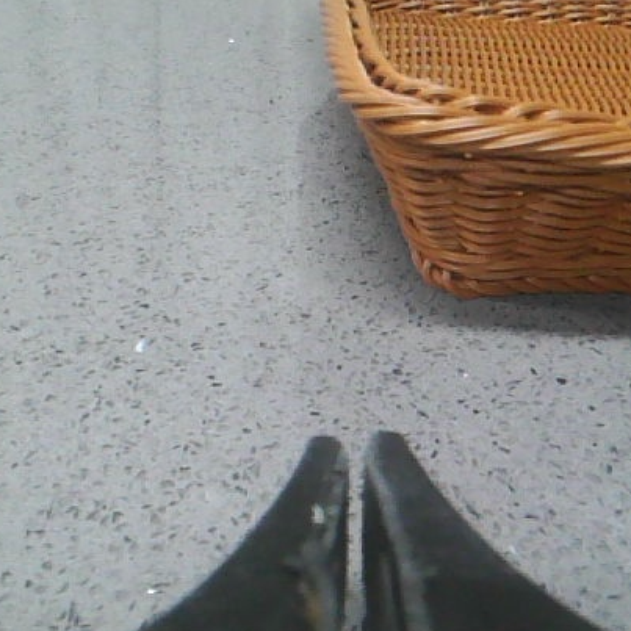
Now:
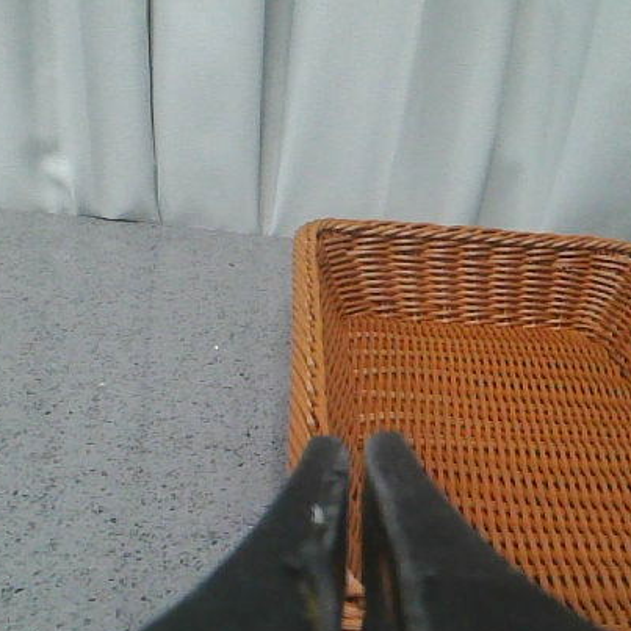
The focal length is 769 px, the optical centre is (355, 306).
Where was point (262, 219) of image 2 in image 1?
out of view
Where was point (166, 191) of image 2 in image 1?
out of view
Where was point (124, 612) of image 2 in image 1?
[154, 219]
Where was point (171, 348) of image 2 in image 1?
[183, 40]
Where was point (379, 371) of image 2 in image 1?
[413, 52]
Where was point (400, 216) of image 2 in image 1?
out of view
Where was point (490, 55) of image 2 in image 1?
out of view
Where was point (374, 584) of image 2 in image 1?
on the gripper
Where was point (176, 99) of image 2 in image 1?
out of view
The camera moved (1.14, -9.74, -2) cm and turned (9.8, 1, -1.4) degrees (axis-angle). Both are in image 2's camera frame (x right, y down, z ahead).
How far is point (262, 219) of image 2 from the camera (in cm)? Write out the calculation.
In image 1: out of view, so can't triangulate
Estimated depth ≈ 63.7 cm
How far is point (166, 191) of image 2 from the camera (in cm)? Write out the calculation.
In image 1: out of view, so can't triangulate
Estimated depth ≈ 61.2 cm
